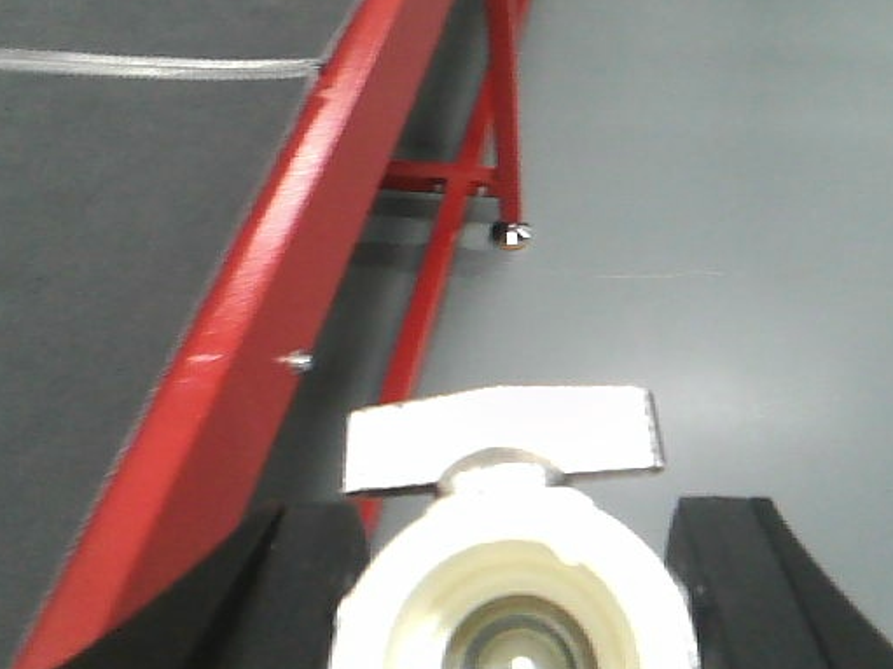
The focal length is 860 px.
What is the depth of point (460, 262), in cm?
161.9
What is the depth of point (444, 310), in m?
1.54
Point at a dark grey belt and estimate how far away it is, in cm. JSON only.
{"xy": [121, 193], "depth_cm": 55.3}
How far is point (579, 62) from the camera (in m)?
2.04
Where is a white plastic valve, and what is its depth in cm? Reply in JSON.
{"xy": [507, 577], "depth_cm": 12.2}
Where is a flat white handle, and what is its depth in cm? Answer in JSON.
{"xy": [504, 435], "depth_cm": 20.4}
